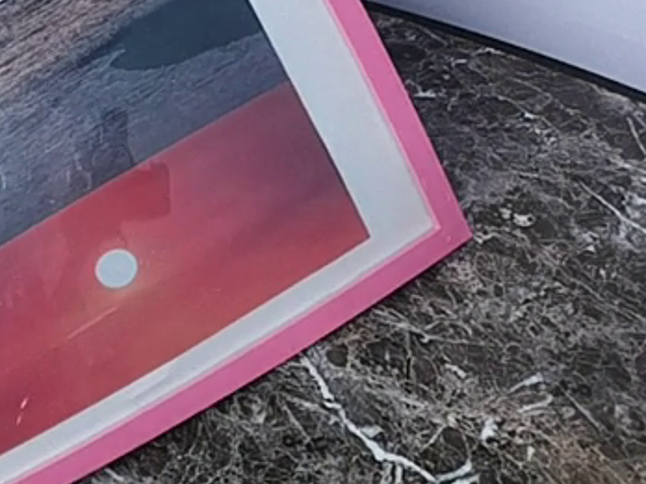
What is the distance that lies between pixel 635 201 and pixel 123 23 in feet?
1.293

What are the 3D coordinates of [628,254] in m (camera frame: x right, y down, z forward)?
(0.226, 0.012, 0.435)

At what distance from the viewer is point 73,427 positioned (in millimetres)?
386

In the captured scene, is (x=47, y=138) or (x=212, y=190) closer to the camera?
(x=47, y=138)

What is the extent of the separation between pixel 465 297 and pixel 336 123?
0.151 metres

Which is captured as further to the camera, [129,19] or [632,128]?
[632,128]

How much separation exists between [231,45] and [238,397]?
23.4 cm

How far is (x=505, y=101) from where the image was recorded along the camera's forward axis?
54.0cm

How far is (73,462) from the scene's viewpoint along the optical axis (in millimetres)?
388

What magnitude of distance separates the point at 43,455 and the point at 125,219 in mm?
172

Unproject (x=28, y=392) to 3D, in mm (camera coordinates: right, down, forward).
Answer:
(-187, 100, 372)

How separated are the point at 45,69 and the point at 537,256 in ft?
1.173

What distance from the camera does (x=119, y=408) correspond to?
39.5cm

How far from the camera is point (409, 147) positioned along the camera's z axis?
0.432 meters

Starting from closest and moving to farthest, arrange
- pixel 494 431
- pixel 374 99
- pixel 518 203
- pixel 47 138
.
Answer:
pixel 47 138 < pixel 494 431 < pixel 374 99 < pixel 518 203

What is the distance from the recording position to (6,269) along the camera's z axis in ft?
1.168

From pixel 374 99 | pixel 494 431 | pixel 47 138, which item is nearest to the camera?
pixel 47 138

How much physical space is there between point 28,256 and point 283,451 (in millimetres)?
204

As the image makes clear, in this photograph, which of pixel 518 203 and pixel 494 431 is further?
pixel 518 203

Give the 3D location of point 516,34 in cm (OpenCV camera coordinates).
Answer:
(19.5, -19.9, 58.4)

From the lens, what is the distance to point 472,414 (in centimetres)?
39.3

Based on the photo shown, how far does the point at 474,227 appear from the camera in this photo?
18.60 inches

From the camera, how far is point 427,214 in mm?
450
